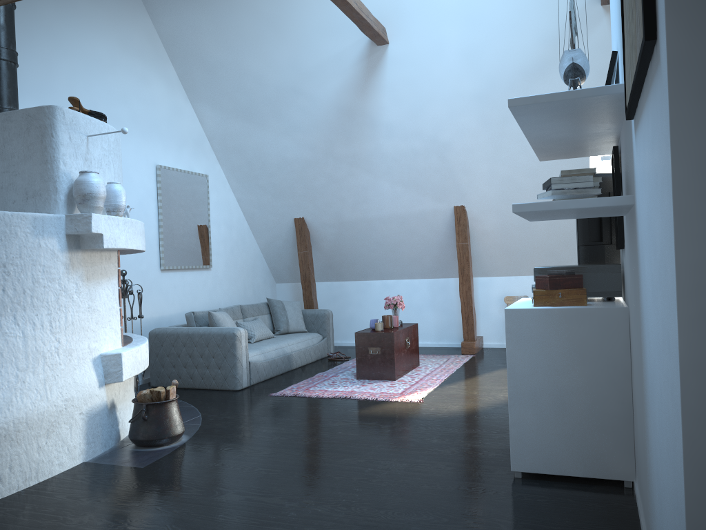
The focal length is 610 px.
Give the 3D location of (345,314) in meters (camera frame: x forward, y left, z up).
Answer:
(9.02, 0.11, -0.73)

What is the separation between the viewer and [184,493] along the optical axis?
10.8ft

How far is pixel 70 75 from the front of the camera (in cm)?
583

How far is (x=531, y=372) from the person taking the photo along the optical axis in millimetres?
3277

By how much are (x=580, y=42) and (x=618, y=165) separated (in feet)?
10.4

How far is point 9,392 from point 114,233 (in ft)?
4.01

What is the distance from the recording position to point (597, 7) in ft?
18.6

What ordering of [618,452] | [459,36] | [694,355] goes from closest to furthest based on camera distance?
1. [694,355]
2. [618,452]
3. [459,36]

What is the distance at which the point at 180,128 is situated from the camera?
737 cm

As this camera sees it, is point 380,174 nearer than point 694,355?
No

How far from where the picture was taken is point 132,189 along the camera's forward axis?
6563 mm

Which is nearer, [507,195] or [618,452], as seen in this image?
[618,452]

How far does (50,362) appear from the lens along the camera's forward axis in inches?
148

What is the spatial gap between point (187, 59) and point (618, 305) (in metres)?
5.80

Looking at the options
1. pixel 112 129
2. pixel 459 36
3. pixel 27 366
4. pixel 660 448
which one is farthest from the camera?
pixel 459 36

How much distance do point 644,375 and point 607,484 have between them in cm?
120

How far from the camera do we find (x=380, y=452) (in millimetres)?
3870

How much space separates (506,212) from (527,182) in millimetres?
507

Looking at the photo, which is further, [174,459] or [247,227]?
[247,227]

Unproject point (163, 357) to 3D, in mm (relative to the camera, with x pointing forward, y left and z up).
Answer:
(6294, 1955, -955)

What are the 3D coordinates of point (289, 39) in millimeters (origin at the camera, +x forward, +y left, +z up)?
(6674, 689, 2457)

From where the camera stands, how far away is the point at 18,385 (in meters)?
3.51

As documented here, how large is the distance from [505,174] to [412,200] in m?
1.20
